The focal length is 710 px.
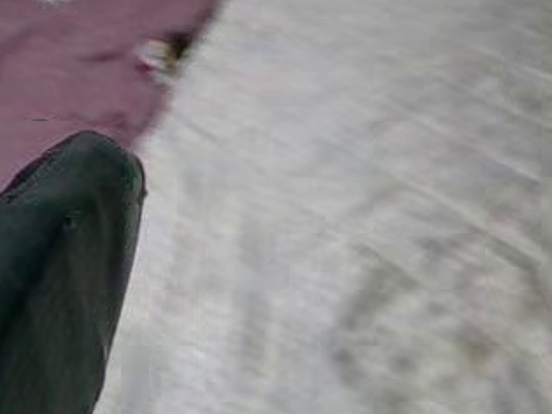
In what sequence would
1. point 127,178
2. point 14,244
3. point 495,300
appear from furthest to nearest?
point 495,300, point 127,178, point 14,244

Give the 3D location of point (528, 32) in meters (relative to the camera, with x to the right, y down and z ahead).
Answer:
(0.353, -0.243, 0.965)

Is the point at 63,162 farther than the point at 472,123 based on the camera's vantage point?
No

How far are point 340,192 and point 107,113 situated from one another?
30.2cm

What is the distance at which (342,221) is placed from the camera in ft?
2.29

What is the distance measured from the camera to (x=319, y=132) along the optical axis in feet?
2.69

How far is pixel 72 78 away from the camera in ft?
2.98

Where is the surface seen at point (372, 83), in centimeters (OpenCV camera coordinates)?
(12.2, -15.6, 89.2)

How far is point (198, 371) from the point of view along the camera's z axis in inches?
22.85

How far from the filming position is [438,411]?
533 millimetres

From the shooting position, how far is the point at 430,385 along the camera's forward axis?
551 mm

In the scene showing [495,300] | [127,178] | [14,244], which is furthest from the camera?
[495,300]

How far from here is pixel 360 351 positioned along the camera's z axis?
58.0cm

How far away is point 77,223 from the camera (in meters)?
0.08

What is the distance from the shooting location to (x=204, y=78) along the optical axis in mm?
931

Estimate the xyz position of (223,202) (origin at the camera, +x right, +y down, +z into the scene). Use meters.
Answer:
(-0.052, -0.005, 0.735)

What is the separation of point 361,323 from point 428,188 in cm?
18.9

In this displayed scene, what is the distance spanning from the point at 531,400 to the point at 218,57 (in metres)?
0.62

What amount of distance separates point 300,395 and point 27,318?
0.51 meters

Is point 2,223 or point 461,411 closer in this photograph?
point 2,223

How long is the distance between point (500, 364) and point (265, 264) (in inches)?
8.77

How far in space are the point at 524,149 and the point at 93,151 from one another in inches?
28.87

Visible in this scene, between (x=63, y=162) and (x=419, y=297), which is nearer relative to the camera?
(x=63, y=162)
